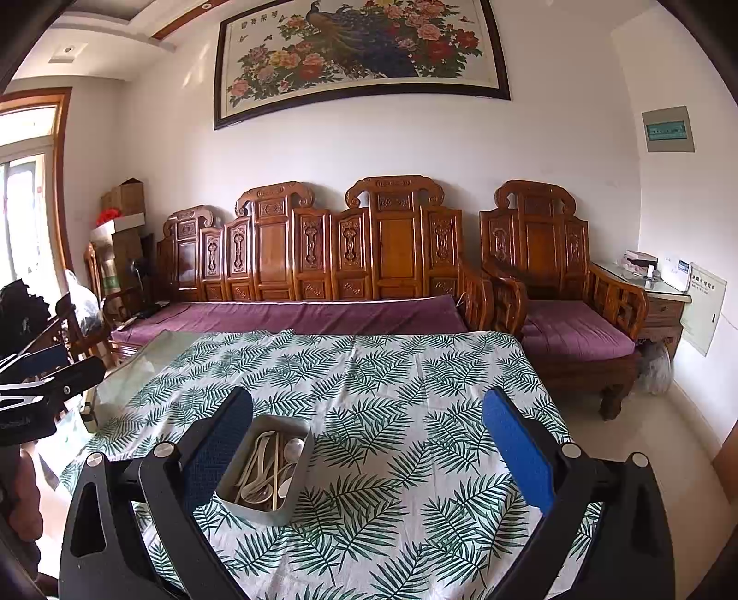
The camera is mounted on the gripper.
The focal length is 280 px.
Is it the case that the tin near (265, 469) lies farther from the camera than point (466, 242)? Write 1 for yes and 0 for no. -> 0
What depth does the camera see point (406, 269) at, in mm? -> 1473
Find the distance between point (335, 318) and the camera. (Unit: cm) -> 130.1
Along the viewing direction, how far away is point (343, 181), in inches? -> 57.2
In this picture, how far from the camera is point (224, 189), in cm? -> 154.7
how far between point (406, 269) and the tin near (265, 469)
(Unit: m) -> 1.224
